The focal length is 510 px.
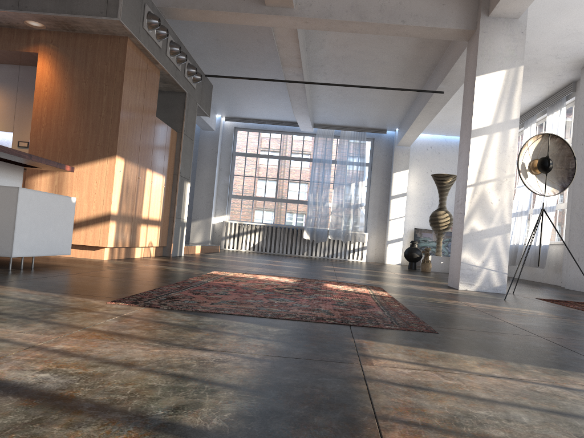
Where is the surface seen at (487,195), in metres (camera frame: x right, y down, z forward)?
(2.18, -0.43, 6.33)

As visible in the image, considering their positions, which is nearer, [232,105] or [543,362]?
[543,362]

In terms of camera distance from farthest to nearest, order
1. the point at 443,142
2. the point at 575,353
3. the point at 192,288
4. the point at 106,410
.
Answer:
the point at 443,142 > the point at 192,288 > the point at 575,353 > the point at 106,410

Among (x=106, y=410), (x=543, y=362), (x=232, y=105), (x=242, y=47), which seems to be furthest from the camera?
(x=232, y=105)

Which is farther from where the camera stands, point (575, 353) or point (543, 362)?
point (575, 353)

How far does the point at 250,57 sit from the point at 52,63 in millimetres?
4523

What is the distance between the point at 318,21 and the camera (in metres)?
6.70

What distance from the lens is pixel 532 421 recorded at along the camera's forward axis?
1.35m

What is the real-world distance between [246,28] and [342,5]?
2.56 meters

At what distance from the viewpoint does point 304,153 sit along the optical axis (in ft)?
50.3

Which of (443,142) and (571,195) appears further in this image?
(443,142)

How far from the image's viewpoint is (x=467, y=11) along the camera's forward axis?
21.5ft

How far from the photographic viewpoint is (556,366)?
210cm

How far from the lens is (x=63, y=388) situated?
1280 millimetres

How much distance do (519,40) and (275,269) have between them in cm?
439

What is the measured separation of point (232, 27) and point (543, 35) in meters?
5.04

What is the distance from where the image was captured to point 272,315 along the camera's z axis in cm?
277

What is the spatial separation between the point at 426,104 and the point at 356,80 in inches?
62.9

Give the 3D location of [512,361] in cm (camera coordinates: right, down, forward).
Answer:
(83, 55, 211)

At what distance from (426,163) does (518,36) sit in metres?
8.94

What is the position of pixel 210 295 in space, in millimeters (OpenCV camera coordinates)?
(-696, 442, 3402)

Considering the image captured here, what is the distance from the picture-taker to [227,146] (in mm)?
15438

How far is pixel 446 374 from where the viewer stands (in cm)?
178
